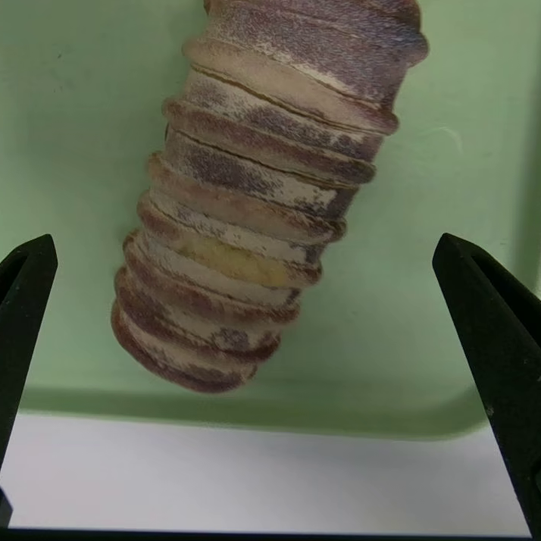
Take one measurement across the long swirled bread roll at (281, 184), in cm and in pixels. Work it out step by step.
True size: about 6.0 cm
Edges: (166, 139), (347, 211)
Apparent size = sqrt((347 - 166)^2 + (211 - 139)^2) = 195 px
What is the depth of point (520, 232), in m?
0.171
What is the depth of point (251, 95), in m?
0.134
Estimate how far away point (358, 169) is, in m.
0.141
